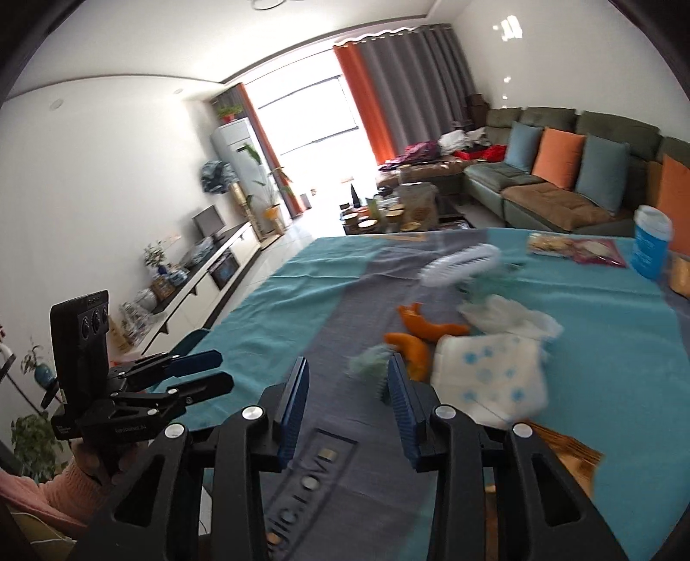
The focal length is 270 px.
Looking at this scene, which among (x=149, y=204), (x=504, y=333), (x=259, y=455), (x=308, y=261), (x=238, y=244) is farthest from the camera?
(x=238, y=244)

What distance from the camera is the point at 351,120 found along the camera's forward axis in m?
3.349

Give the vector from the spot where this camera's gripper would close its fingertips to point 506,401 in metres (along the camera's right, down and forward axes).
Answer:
(0.097, 0.026, 0.003)

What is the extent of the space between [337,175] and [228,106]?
6.852 feet

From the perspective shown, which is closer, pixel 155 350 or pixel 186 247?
pixel 155 350

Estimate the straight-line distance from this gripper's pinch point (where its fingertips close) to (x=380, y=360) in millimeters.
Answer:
90

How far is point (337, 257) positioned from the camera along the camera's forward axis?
0.435m

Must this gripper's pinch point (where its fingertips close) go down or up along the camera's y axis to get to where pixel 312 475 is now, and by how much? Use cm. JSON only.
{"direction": "down", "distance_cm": 9.4}

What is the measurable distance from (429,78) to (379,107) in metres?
0.841

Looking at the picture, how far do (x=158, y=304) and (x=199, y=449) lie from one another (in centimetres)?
217.8

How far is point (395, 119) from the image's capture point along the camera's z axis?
9.570ft

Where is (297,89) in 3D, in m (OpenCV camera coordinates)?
(-0.735, -3.071, 2.961)

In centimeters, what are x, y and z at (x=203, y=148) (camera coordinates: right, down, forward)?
(-185.5, -194.4, 265.4)

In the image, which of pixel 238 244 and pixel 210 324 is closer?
pixel 210 324

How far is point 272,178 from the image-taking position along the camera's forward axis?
3.308 m

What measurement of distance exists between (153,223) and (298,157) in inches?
102.63

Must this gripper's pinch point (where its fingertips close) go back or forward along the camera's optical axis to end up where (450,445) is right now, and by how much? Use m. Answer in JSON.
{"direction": "back", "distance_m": 0.069}

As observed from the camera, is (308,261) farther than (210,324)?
No

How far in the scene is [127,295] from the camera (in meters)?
1.533

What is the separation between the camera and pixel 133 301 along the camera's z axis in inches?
61.30

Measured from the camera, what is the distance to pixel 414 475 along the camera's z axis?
144 millimetres

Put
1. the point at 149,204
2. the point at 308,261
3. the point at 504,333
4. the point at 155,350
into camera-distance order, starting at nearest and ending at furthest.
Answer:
the point at 504,333, the point at 308,261, the point at 155,350, the point at 149,204

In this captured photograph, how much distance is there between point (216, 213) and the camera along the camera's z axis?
2.681 metres

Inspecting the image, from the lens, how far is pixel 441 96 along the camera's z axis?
260.7 centimetres

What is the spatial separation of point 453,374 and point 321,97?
4.263 metres

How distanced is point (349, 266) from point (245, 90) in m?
3.997

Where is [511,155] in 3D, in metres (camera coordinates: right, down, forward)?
(1.327, -1.161, 1.610)
